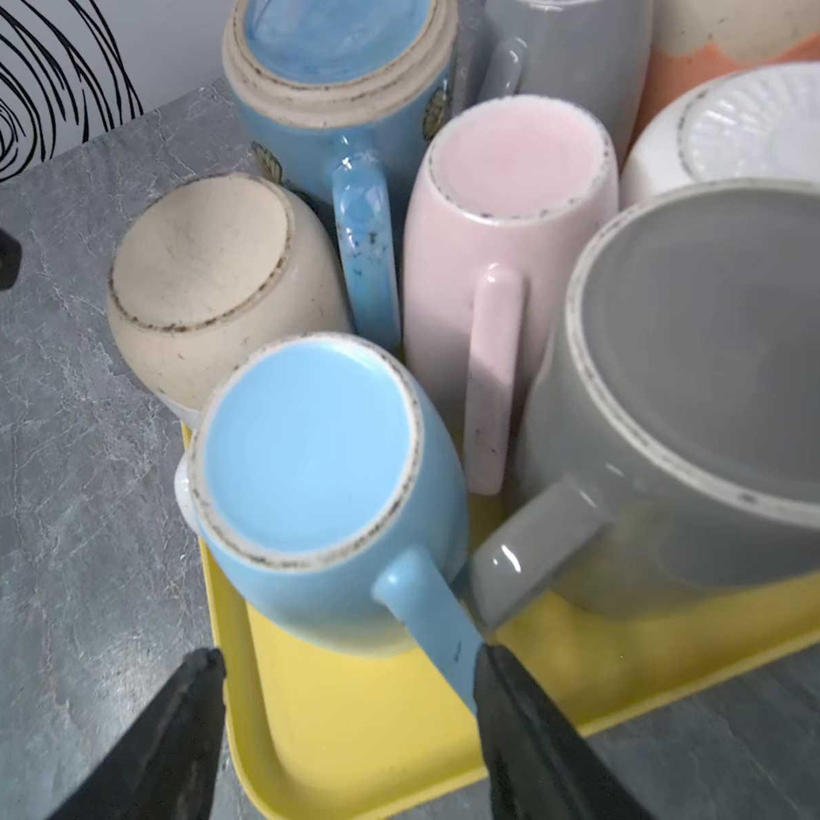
Tell me which is farther from the gripper's fingertips, the yellow tray located at 352,736 or the grey mug located at 570,49.
the grey mug
Tell me the name of whichever is farther from the gripper's fingertips, the light-blue mug located at 338,70 or the blue mug located at 320,476.
the light-blue mug
